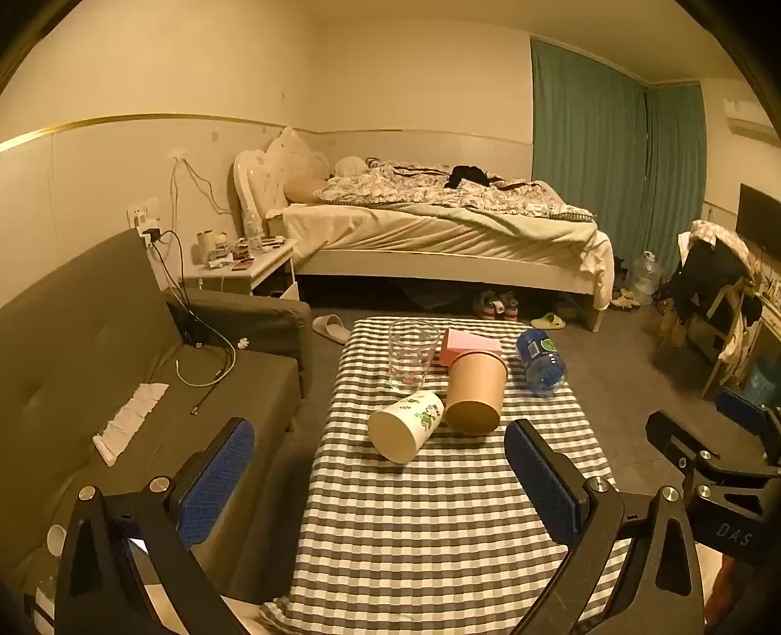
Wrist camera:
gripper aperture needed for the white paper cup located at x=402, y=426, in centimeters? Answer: Probably around 6.0 cm.
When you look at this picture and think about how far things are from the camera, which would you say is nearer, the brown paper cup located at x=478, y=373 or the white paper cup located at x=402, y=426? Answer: The white paper cup, by the look of it.
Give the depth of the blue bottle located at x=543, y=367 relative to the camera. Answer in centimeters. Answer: The blue bottle located at x=543, y=367 sits about 42.0 cm away.
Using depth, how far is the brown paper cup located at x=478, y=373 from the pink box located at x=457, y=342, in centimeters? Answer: It comes to 10.1 cm.
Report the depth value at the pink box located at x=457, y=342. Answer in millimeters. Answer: Close to 465 mm.
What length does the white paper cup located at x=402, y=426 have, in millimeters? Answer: I'd guess 95 mm.
